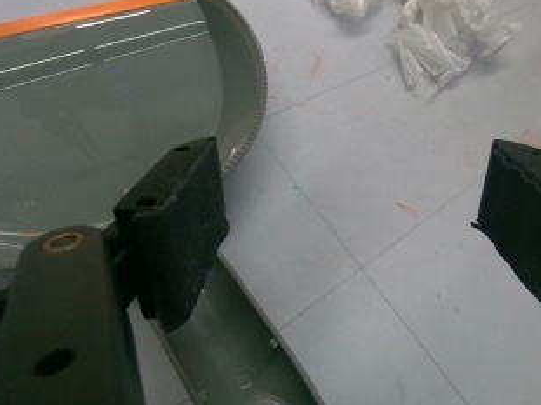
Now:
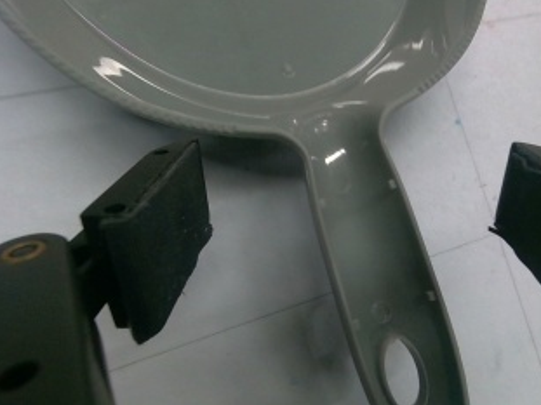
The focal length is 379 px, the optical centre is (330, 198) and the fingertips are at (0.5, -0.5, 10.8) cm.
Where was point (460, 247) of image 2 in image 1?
[329, 293]
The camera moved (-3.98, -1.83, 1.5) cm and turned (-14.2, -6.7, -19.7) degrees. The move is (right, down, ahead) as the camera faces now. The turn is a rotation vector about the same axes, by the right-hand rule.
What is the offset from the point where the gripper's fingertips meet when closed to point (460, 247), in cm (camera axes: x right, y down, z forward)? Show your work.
Same point in image 1: (329, 293)
Lens distortion: small
Corrected for the turn = (329, 293) rotated by (14.2, 6.7, 19.7) degrees = (357, 201)
Shift in x = 357 - 460 = -103 px
Pixels from centre = 357 - 330 = 27 px
Depth = (focal length * move right - pixels from centre * move ahead) / shift = (379 * (-3.98) - 27 * 1.5) / (-103) = (-1508.42 - 40.5) / (-103) = -1548.92 / (-103) = 15.0 cm
Right of the camera = (x - centre x) * depth / focal length = (460 - 330) * 15.0 / 379 = 5.1 cm
Down from the camera = (y - centre y) * depth / focal length = (247 - 198) * 15.0 / 379 = 1.9 cm
Offset = (right, down, depth) - fingertips = (5.1, 1.9, 15.0) - (0.5, -0.5, 10.8) = (4.6, 2.4, 4.2) cm
Would closing now pinch that exact spot? no
